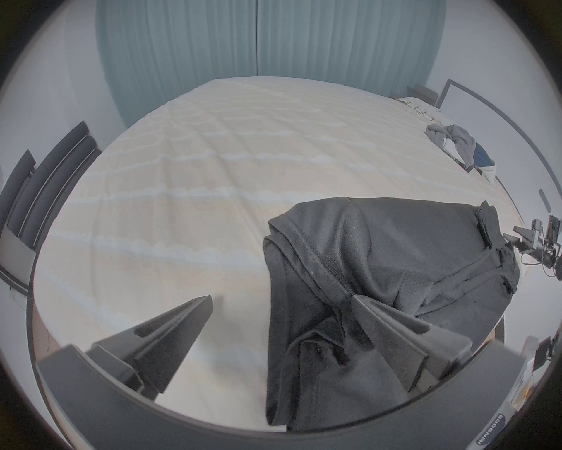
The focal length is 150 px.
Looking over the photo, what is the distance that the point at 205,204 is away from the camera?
0.156 m

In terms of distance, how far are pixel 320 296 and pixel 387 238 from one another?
85mm

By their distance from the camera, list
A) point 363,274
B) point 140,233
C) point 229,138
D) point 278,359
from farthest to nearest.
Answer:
point 229,138
point 140,233
point 363,274
point 278,359

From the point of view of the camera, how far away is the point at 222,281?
0.116 meters

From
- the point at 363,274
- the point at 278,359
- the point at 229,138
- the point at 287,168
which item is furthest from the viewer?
the point at 229,138

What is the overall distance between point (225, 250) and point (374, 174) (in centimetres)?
23.0

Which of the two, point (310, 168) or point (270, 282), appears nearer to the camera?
point (270, 282)

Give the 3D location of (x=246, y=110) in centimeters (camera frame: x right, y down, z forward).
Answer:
(-8.3, -28.7, 31.8)

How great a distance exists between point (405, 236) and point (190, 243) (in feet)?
0.689

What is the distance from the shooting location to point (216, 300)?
0.352ft

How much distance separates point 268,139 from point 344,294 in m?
0.245

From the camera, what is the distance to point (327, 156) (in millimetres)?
216

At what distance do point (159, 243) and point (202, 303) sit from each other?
0.090 m

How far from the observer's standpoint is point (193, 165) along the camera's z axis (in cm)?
19.3

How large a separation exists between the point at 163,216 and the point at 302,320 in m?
0.172

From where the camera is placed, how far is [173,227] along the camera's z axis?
138mm

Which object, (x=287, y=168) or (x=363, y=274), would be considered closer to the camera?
(x=363, y=274)

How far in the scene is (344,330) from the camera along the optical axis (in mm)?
91

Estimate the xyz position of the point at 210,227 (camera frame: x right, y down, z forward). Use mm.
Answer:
(-68, 2, 141)

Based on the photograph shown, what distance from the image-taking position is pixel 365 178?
195 mm

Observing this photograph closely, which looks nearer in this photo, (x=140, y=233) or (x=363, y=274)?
(x=363, y=274)

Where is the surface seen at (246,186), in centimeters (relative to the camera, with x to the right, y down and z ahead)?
(-3.9, -4.5, 17.2)

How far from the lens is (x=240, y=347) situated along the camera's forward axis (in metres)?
0.090
